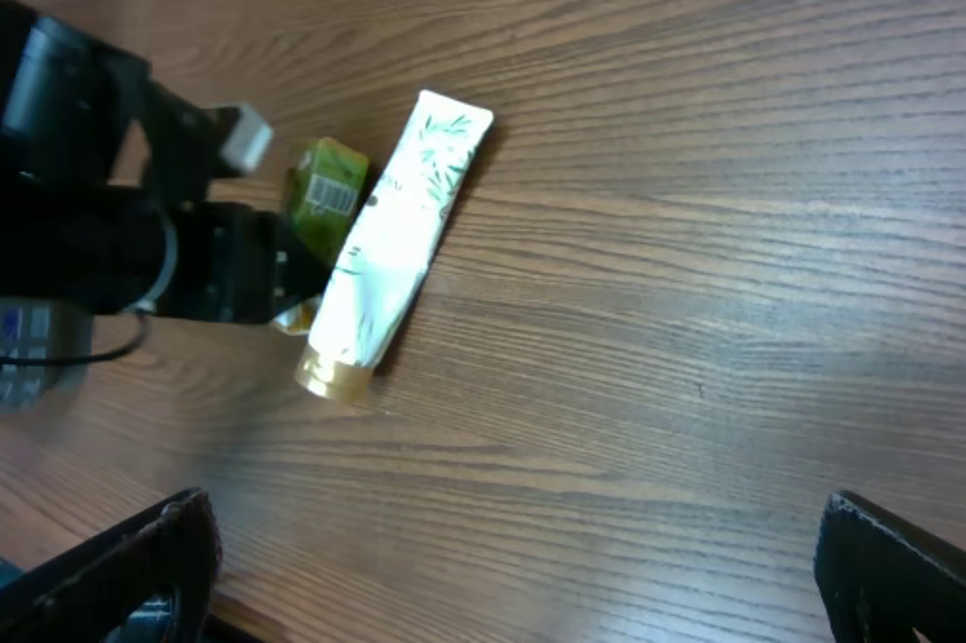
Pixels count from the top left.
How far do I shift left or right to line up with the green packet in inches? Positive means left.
+5.1
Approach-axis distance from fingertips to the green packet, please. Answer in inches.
13.3
